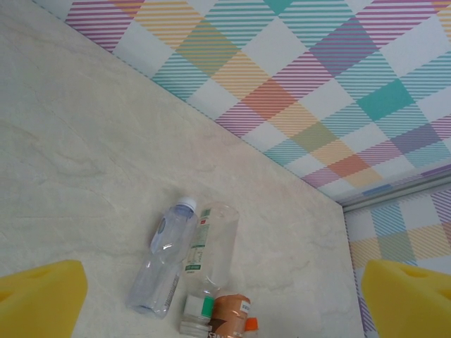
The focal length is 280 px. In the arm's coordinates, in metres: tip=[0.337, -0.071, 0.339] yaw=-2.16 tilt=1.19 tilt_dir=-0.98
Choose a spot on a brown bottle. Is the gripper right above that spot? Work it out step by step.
Brown bottle: at (230, 310)
Going straight down, the gripper lands at: (15, 326)
Offset right in the picture ~ 0.256 m
Offset up in the picture ~ 0.028 m
Picture right, in the arm's axes = (cos(yaw), sin(yaw)) = (cos(-2.16), sin(-2.16)) = (-0.556, -0.831)
Picture up, in the arm's axes = (-sin(yaw), cos(yaw)) = (0.831, -0.556)
Move = offset right * picture right + offset up * picture up = 0.256 * (-0.556, -0.831) + 0.028 * (0.831, -0.556) = (-0.119, -0.228) m
Goal = tip + move = (0.337, -0.071) + (-0.119, -0.228) = (0.218, -0.299) m
Length of the move = sqrt((-0.119)**2 + (-0.228)**2) = 0.257 m
Lined up (within 0.02 m)? 0.257 >= 0.02, so no
